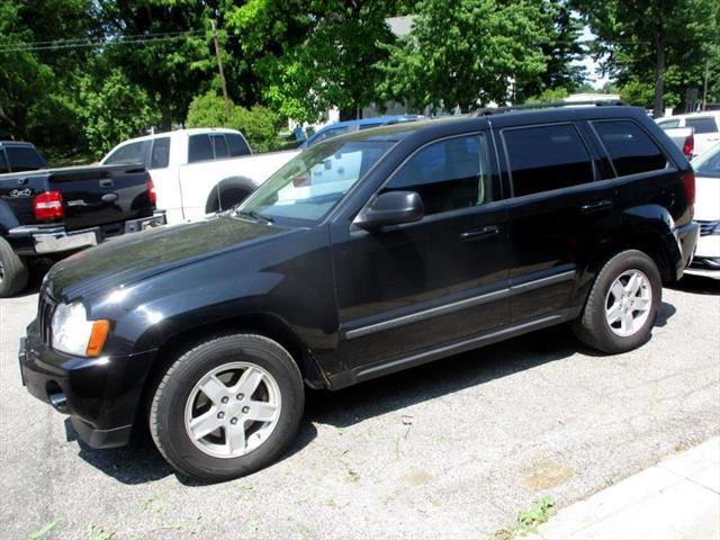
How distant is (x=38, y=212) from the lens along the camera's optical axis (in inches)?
281

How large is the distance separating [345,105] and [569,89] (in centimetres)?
1475

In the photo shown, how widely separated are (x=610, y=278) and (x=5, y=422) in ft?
14.1

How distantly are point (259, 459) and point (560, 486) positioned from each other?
155 cm

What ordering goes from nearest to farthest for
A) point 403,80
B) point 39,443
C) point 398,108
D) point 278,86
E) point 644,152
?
1. point 39,443
2. point 644,152
3. point 403,80
4. point 278,86
5. point 398,108

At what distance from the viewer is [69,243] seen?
718cm

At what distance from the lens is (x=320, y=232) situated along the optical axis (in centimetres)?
336

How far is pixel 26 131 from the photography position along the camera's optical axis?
36.6 m

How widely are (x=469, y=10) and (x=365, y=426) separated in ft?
70.8

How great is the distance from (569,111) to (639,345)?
187cm

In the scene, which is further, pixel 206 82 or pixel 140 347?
pixel 206 82

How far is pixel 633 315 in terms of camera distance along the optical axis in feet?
15.1

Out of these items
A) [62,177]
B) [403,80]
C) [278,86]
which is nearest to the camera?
[62,177]

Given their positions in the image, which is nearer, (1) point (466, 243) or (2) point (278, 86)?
(1) point (466, 243)

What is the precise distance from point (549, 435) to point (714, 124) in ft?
62.3

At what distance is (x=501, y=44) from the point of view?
2225 cm

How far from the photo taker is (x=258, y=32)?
30812 millimetres

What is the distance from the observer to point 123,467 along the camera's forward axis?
11.1ft

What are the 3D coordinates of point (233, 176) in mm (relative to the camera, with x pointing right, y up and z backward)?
(-1856, 1378, -8828)

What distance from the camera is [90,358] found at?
9.48 ft

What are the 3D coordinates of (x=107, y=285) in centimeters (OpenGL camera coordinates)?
(-128, -8, -305)

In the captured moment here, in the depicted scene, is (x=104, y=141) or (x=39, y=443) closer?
(x=39, y=443)

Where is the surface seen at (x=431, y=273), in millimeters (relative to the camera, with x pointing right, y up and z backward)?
(432, -24, -3641)
